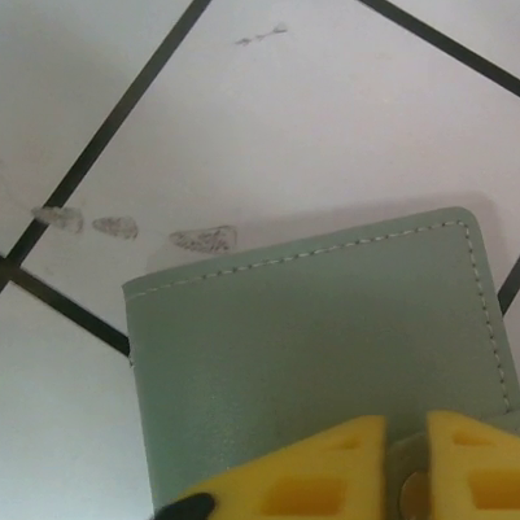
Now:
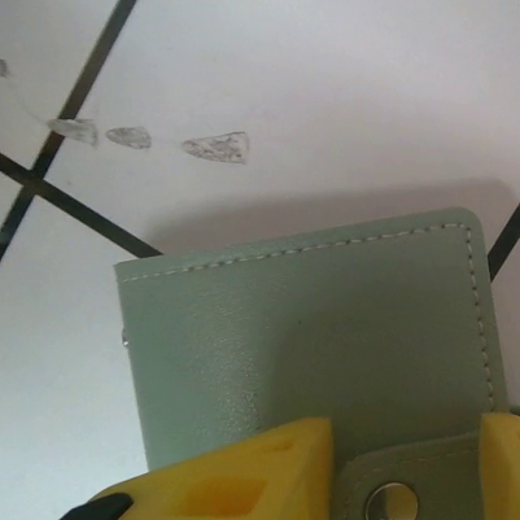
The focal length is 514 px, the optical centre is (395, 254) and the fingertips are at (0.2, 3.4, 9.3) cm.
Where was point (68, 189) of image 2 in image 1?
[46, 277]
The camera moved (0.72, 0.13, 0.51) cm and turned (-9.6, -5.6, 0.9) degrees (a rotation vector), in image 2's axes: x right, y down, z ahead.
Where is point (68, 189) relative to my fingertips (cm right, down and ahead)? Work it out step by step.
Match in image 1: (46, 277)
Lens distortion: small
Without the rotation = (46, 277) rotated by (9.6, 5.6, -0.9) degrees = (113, 196)
Disparity in x = 113 - 68 = 45 px
Pixels from centre = 113 - 395 = -282 px
Depth = (focal length · move right - pixels from centre · move ahead) / disparity = (514 · 0.72 - (-282) · 0.51) / 45 = (370.08 - (-143.82)) / 45 = 513.9 / 45 = 11.4 cm
Right of the camera = (x - centre x) · depth / focal length = (68 - 395) · 11.4 / 514 = -7.3 cm
Down from the camera = (y - centre y) · depth / focal length = (189 - 254) · 11.4 / 514 = -1.4 cm
From the fingertips = (right, down, depth) - fingertips = (-7.3, -1.4, 11.4) - (0.2, 3.4, 9.3) = (-7.5, -4.8, 2.1) cm
Would closing now pinch that exact spot? no
